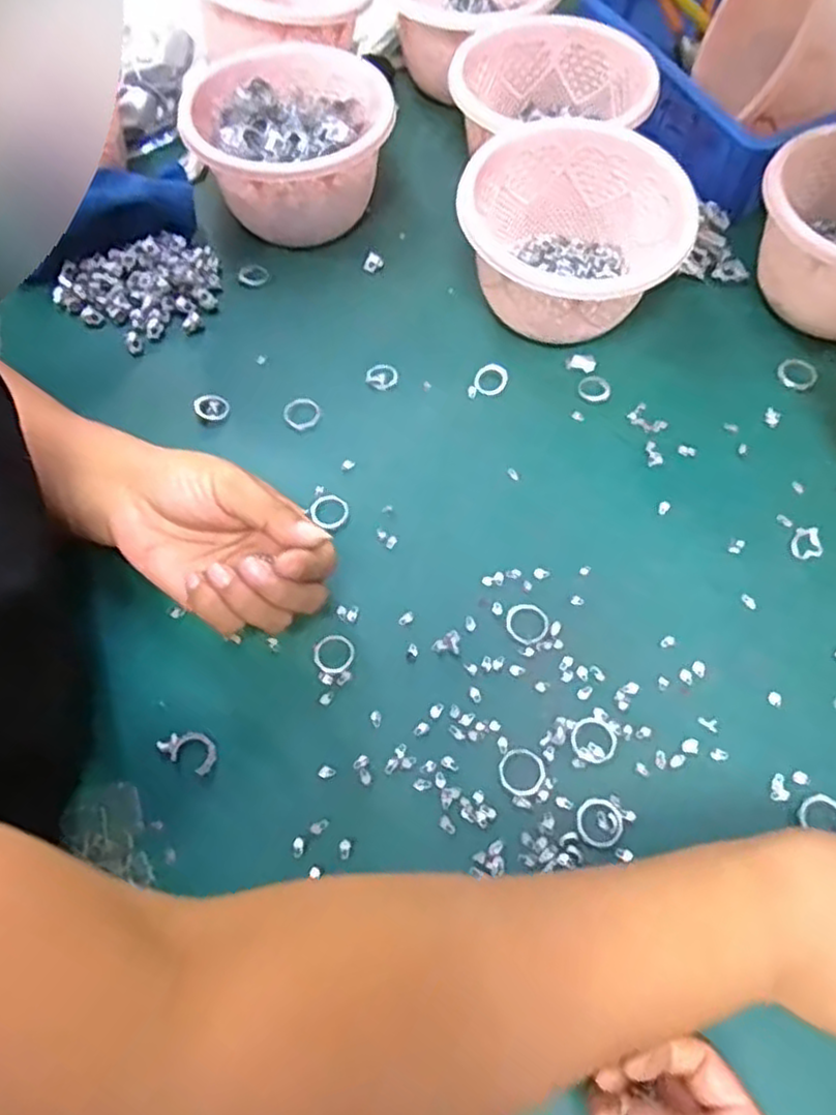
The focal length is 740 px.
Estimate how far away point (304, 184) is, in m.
0.519
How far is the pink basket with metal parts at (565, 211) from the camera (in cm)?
51.4
